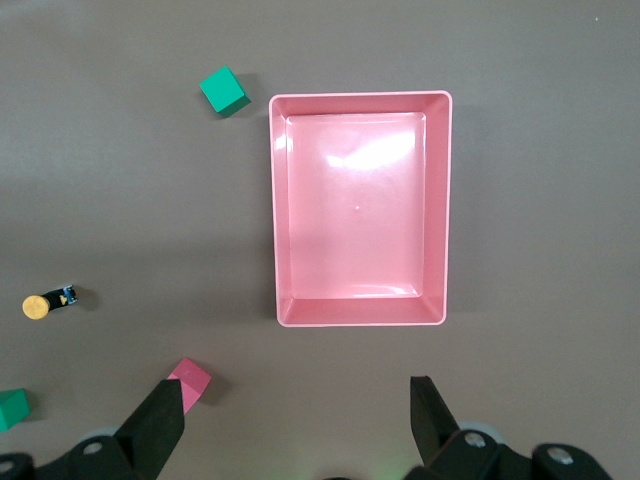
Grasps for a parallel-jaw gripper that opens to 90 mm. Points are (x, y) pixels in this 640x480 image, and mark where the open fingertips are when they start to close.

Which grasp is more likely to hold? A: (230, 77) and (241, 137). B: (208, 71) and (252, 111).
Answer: B

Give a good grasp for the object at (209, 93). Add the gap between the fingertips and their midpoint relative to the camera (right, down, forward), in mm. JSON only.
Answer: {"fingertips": [[208, 106], [247, 80]], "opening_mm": 72, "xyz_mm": [-144, -225, 586]}

